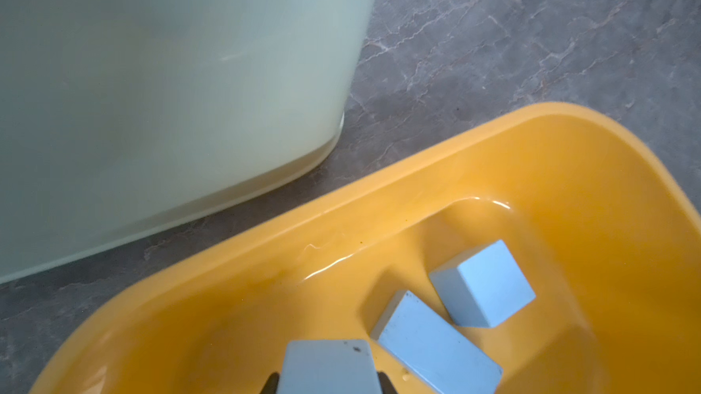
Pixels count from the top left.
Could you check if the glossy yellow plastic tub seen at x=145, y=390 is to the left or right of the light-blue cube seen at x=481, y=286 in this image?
Left.

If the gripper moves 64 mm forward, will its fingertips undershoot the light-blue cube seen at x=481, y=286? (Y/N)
N.

